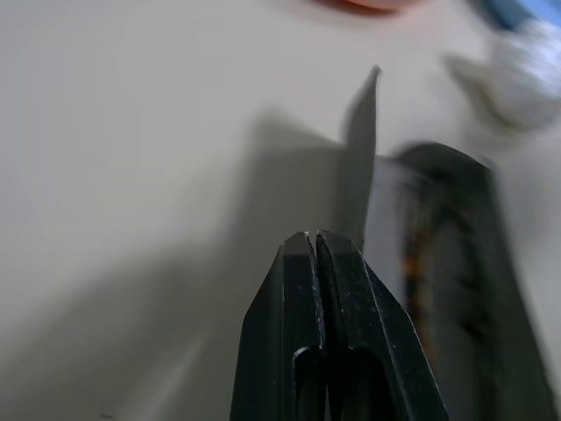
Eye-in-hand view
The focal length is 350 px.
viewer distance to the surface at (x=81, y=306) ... 0.105 meters
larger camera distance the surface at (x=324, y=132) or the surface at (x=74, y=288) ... the surface at (x=324, y=132)
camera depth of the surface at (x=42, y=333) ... 0.099 meters
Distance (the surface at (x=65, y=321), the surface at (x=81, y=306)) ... 0.006 meters
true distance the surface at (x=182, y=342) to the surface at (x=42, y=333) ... 0.040 meters
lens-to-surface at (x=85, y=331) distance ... 0.103 meters
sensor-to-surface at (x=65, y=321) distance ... 0.102 meters
